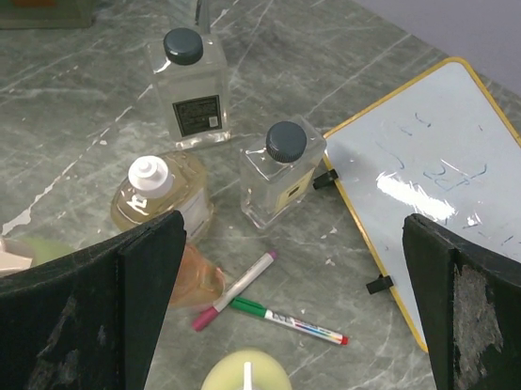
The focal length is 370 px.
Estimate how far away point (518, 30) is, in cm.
54.8
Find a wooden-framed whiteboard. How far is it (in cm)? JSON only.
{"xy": [434, 150], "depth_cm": 44.3}
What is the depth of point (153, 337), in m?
0.12
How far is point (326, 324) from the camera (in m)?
0.44
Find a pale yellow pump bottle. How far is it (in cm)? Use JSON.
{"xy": [247, 376], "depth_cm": 25.7}
